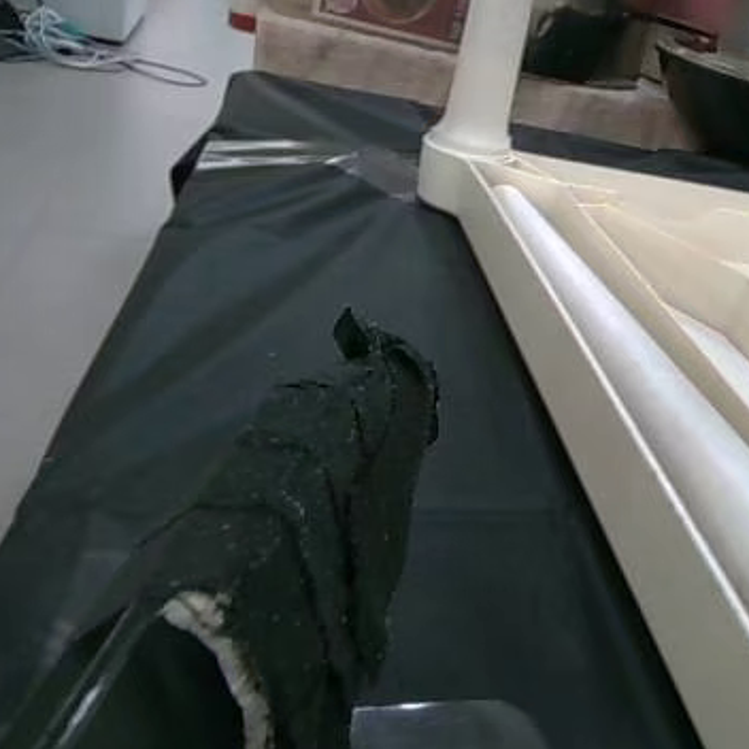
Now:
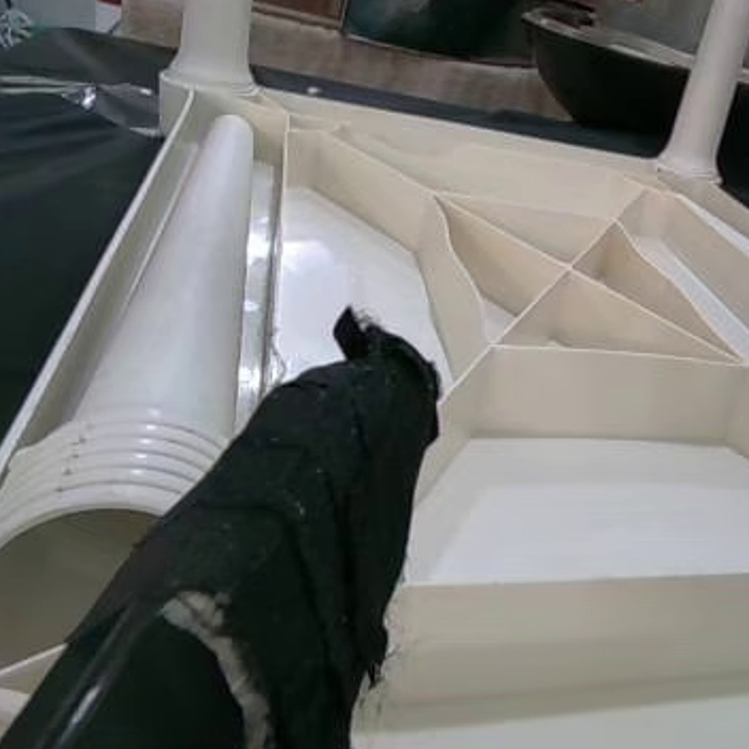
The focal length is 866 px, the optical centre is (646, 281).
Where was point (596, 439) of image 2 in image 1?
out of view
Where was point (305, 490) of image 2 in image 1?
on the gripper
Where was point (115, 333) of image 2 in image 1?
[695, 491]
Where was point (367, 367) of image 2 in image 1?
on the gripper
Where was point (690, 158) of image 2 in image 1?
out of view
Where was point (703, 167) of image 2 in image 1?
out of view
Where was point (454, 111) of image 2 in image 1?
[625, 152]
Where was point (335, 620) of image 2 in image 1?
on the gripper
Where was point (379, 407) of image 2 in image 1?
on the gripper
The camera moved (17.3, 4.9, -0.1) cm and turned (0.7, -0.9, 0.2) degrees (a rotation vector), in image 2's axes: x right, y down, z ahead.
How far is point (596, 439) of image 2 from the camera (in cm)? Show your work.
In image 1: out of view, so can't triangulate
Depth ≈ 33.1 cm
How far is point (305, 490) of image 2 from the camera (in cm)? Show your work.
In image 1: it moves with the camera, so can't triangulate
Depth ≈ 6.8 cm
